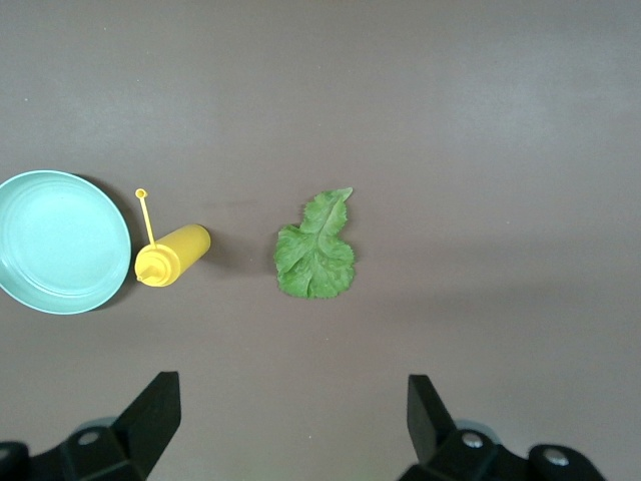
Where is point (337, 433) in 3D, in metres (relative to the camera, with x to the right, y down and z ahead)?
(0.022, 0.305, 0.616)

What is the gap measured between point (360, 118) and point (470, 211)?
204 mm

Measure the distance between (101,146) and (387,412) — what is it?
57.2cm

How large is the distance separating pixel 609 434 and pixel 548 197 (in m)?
0.414

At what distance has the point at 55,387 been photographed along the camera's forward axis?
0.586 meters

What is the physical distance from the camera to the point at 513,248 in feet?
1.850

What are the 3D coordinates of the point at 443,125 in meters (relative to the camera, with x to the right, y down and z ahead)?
(0.164, -0.159, 0.527)

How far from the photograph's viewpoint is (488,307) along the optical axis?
58.1cm

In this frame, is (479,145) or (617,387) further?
(617,387)

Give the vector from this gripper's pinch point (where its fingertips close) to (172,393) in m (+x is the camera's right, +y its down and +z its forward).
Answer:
(-0.045, -0.004, -0.020)

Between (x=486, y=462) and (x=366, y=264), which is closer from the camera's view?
(x=486, y=462)

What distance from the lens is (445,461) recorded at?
9.6cm

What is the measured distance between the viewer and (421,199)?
0.547 meters

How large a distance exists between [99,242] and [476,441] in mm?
562

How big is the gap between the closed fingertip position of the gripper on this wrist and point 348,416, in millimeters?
499

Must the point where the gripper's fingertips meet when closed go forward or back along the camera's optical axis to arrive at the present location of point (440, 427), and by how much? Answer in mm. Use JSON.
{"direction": "back", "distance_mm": 50}

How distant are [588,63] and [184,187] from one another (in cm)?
57.2

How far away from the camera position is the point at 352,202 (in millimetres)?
545

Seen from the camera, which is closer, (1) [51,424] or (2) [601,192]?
(2) [601,192]

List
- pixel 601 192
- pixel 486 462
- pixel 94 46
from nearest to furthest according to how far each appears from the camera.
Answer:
pixel 486 462, pixel 94 46, pixel 601 192

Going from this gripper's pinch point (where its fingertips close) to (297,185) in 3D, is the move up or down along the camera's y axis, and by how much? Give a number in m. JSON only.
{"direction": "up", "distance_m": 0.138}

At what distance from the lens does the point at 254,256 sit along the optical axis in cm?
55.6

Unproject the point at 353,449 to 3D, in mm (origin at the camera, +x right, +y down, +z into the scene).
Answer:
(48, 335, 623)

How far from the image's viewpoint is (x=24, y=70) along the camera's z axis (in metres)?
0.499

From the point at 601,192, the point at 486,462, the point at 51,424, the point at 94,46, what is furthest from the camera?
the point at 51,424

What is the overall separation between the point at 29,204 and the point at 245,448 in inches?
18.92

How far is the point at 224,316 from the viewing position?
57.2 centimetres
